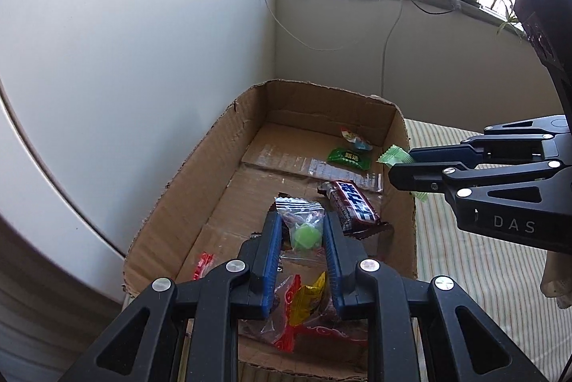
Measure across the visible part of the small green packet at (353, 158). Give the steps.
Real size ~ 4.7 cm
Edge pixels: (329, 153), (370, 163)
Size in the image = sqrt((370 - 329)**2 + (163 - 153)**2) = 42 px
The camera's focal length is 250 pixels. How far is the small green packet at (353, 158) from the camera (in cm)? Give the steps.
Distance from the camera = focal length * real size / size in the image = 250 * 4.7 / 42 = 28.0 cm
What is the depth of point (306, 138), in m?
0.294
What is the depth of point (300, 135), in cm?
29.7
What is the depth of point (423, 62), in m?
0.580
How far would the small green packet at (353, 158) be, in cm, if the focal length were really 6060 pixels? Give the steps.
Distance from the camera = focal length * real size / size in the image = 6060 * 4.7 / 42 = 678.1 cm
